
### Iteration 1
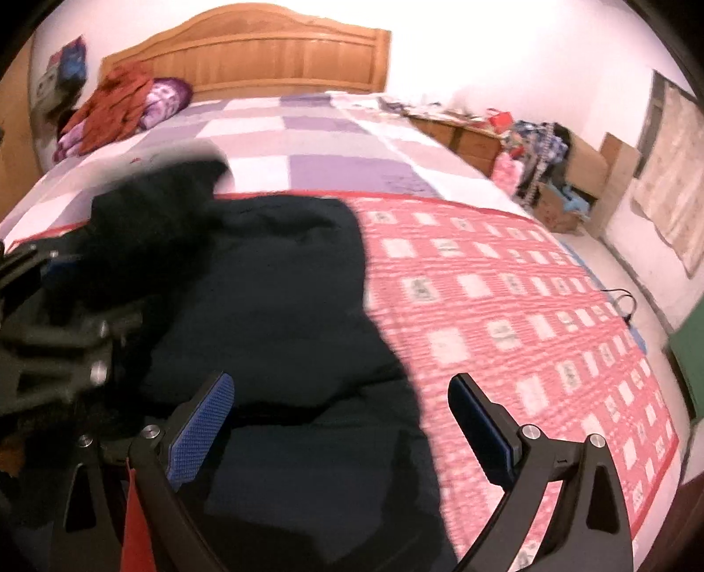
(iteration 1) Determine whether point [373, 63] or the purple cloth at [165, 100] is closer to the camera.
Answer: The purple cloth at [165, 100].
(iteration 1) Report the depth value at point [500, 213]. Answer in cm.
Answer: Its depth is about 54.6 cm.

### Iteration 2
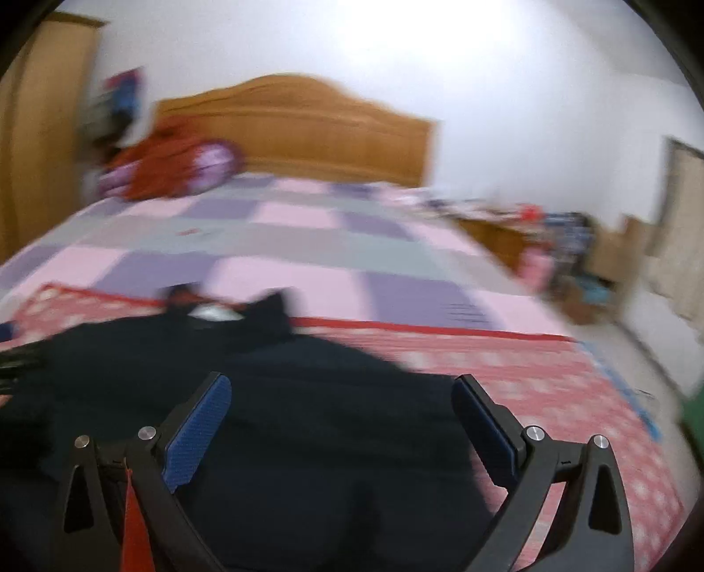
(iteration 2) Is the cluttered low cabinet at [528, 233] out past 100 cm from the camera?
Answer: Yep
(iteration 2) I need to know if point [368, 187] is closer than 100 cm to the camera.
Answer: Nope
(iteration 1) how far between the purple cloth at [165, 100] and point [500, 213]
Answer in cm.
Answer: Roughly 147.1 cm in a straight line.
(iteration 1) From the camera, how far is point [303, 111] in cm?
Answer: Depth: 106.3 cm.
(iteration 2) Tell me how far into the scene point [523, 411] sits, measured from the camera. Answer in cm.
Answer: Depth: 32.3 cm.
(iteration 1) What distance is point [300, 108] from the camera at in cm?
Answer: Depth: 110.5 cm.
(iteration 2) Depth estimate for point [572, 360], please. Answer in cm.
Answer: 46.8 cm, roughly.
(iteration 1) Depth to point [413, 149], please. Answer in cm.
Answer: The depth is 78.8 cm.
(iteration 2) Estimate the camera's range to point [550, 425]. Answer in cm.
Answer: Depth: 29.7 cm.
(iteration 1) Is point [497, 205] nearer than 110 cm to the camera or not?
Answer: Yep
